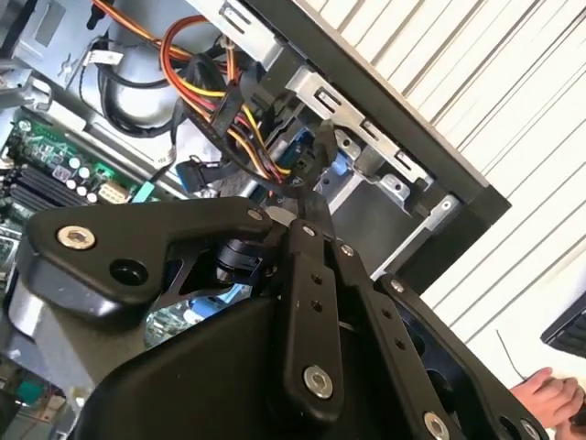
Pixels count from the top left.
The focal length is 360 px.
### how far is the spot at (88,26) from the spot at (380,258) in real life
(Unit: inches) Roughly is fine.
about 9 inches

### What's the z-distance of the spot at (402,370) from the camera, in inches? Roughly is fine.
about 3 inches

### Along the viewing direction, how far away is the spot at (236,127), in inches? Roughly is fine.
about 7 inches

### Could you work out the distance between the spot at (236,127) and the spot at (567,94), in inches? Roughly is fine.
about 14 inches

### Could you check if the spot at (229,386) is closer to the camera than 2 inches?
no

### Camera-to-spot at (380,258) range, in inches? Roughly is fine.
about 8 inches

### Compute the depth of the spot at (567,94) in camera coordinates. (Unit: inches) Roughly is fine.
about 14 inches

